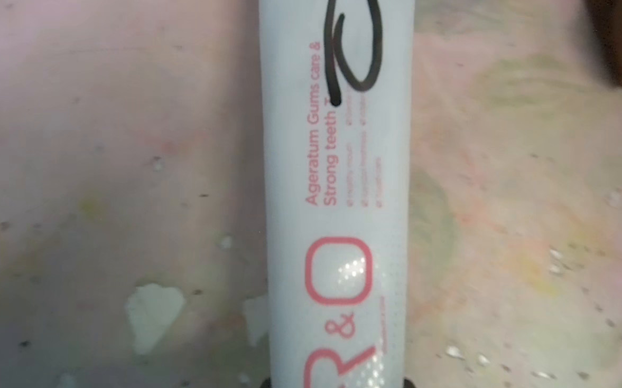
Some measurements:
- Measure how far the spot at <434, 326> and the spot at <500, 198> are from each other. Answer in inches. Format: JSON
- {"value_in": 1.8}
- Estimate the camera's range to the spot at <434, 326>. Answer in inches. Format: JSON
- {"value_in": 4.5}
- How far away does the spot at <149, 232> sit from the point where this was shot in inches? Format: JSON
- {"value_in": 4.9}
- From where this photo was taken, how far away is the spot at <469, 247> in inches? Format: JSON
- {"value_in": 4.6}
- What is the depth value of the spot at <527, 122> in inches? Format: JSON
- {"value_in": 4.7}
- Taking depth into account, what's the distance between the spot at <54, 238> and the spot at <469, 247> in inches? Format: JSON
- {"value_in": 5.4}
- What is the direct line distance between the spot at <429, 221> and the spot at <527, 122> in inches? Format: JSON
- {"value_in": 2.0}
